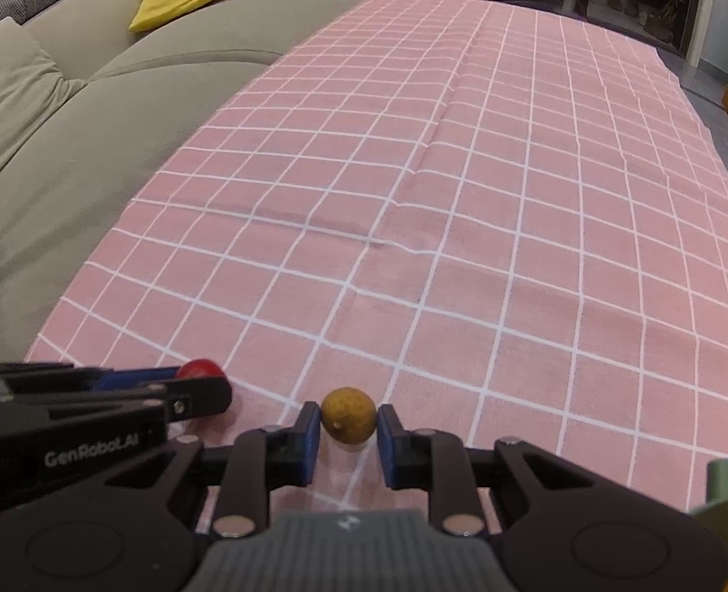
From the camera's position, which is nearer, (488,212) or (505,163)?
(488,212)

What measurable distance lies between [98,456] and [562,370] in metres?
0.21

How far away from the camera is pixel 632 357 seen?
0.19 m

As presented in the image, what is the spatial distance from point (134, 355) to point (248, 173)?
176 millimetres

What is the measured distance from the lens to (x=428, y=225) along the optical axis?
0.838 ft

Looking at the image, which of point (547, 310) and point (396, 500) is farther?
point (547, 310)

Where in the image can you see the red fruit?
(199, 368)

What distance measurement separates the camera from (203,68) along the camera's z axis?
0.52 meters

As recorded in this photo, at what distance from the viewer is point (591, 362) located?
7.55 inches

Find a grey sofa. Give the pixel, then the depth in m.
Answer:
[41, 142], 0.471 m

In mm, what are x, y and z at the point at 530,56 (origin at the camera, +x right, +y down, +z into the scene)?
(226, -327, 422)

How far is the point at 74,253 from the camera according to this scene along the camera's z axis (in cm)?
31.0

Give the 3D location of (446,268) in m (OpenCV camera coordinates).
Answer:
(0.050, -0.017, 0.235)

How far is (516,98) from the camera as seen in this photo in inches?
13.79

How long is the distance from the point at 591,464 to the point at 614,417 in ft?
0.10

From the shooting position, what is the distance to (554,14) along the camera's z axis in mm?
568

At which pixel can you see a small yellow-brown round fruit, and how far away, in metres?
[347,416], 0.139 metres

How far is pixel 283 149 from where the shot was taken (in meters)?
0.33

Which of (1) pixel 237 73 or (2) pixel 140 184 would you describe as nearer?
(2) pixel 140 184

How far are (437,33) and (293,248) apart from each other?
1.481 ft
